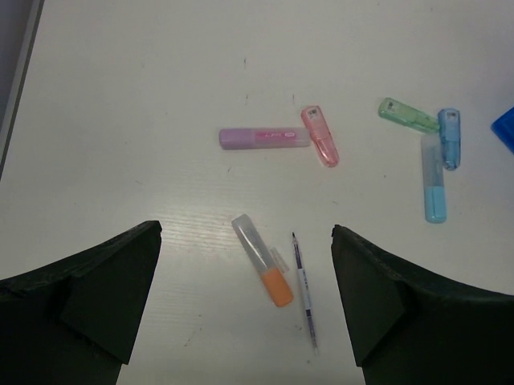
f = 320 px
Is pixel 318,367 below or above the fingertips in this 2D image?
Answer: below
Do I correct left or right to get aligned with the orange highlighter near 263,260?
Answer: right
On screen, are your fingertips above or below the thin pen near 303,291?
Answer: above
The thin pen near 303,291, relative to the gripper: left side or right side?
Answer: right
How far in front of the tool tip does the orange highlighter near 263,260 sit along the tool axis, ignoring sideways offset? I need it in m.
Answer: ~0.098 metres
